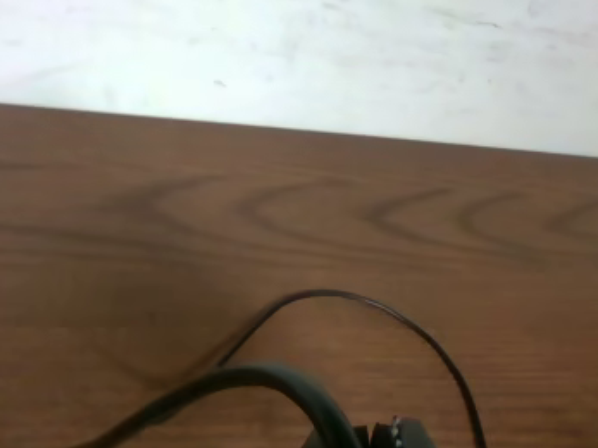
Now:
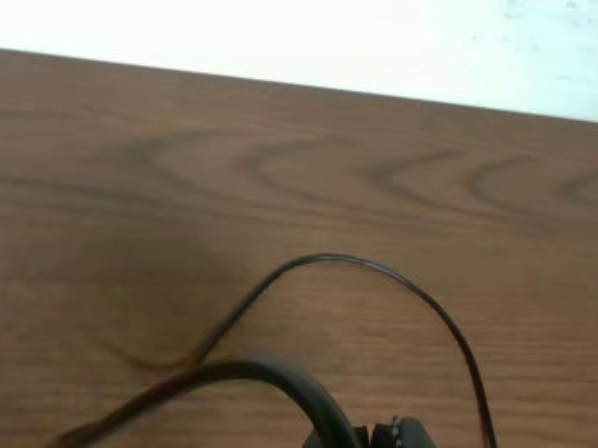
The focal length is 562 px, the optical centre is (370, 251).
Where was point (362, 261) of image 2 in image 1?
[358, 298]
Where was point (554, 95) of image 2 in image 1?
[540, 132]
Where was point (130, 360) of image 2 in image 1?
[135, 399]
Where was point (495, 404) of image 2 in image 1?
[491, 436]
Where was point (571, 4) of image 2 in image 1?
[551, 47]
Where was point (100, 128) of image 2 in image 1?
[105, 177]
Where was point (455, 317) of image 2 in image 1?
[450, 351]
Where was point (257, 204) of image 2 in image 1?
[255, 245]
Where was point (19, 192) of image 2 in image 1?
[28, 240]
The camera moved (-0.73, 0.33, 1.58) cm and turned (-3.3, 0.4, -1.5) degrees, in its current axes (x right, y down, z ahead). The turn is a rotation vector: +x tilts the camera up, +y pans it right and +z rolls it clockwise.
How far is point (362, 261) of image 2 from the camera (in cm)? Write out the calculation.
In image 1: (358, 298)
Lens distortion: small
Corrected for the turn = (358, 298) rotated by (3.3, -0.4, 1.5) degrees = (353, 265)
Disparity in x = 353 - 362 = -9 px, too small to triangulate
Depth ≈ 43.8 cm
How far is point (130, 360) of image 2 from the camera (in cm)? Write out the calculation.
In image 1: (135, 399)
Lens distortion: small
Corrected for the turn = (135, 399) rotated by (3.3, -0.4, 1.5) degrees = (130, 359)
Disparity in y = 359 - 360 = -1 px, too small to triangulate
Depth ≈ 34.5 cm
